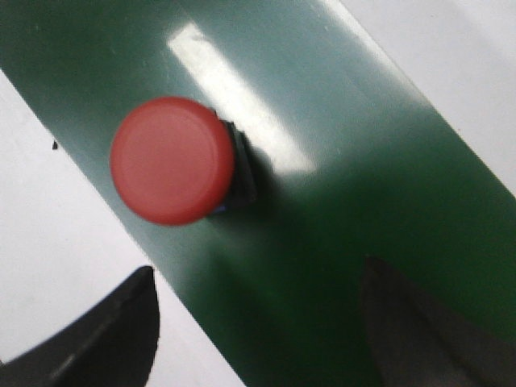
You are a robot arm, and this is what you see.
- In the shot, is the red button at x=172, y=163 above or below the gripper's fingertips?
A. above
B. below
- A
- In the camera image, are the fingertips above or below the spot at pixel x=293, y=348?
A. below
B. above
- B
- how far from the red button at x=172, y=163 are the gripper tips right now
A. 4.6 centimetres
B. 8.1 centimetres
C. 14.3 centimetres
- A
